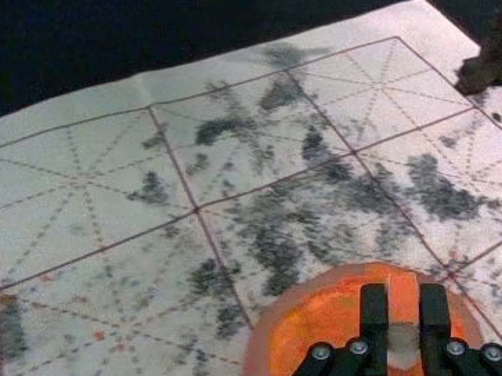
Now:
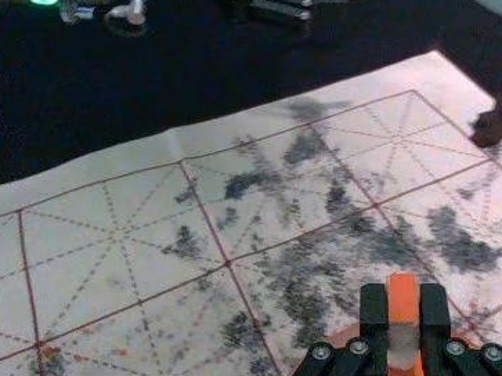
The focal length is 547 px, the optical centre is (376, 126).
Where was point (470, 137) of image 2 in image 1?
[455, 84]
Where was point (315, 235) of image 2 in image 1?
[290, 182]
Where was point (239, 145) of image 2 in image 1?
[212, 91]
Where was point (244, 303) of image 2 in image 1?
[212, 250]
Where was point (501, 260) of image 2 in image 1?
[482, 208]
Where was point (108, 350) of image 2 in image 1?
[68, 297]
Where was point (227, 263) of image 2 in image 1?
[196, 210]
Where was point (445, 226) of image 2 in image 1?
[426, 173]
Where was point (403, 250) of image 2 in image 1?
[381, 198]
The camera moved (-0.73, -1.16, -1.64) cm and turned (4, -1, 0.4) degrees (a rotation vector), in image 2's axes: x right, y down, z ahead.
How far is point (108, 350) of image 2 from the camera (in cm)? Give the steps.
In image 1: (68, 297)
Lens distortion: small
Without the rotation = (68, 297) rotated by (-4, 1, -0.4) degrees = (74, 340)
Disparity in x = 74 − 108 = -34 px
Pixels from centre = 74 − 376 = -302 px
Depth = (focal length × move right − pixels from centre × move ahead) / disparity = (547 × (-0.73) − (-302) × (-1.64)) / (-34) = (-399.31 − 495.28) / (-34) = -894.59 / (-34) = 26.3 cm
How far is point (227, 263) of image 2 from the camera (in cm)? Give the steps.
In image 1: (196, 210)
Lens distortion: small
Without the rotation = (196, 210) rotated by (-4, 1, -0.4) degrees = (205, 250)
Disparity in x = 205 − 227 = -22 px
Pixels from centre = 205 − 376 = -171 px
Depth = (focal length × move right − pixels from centre × move ahead) / disparity = (547 × (-0.73) − (-171) × (-1.64)) / (-22) = (-399.31 − 280.44) / (-22) = -679.75 / (-22) = 30.9 cm
